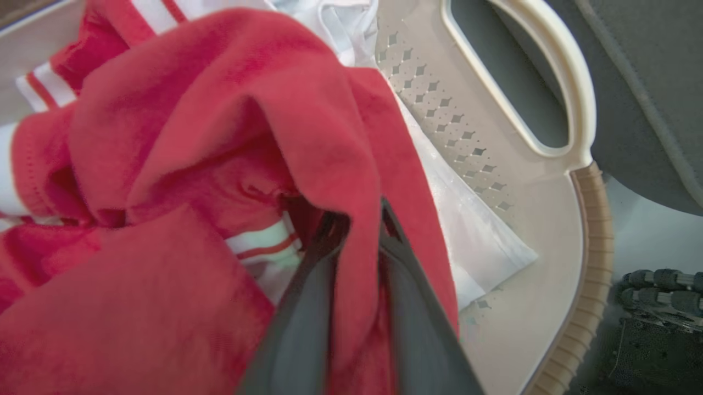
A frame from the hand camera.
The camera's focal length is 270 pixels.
> Is the white liner at (478, 236) or is the spot at (575, 74) the farther one from the camera?
the white liner at (478, 236)
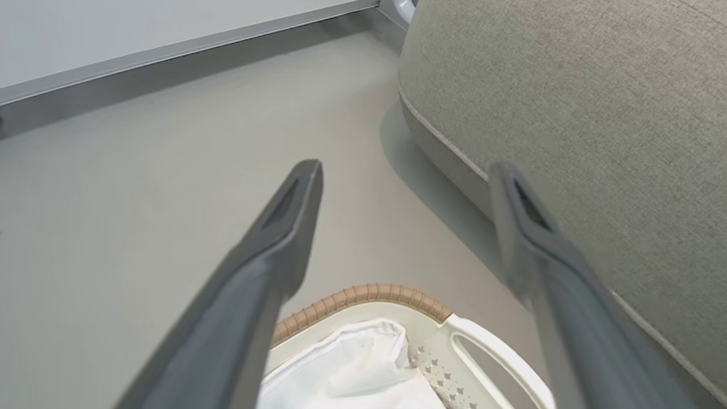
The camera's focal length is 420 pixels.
> Is the seat at (658, 113) or is the metal base rail at (101, 72) the farther one from the camera?
the metal base rail
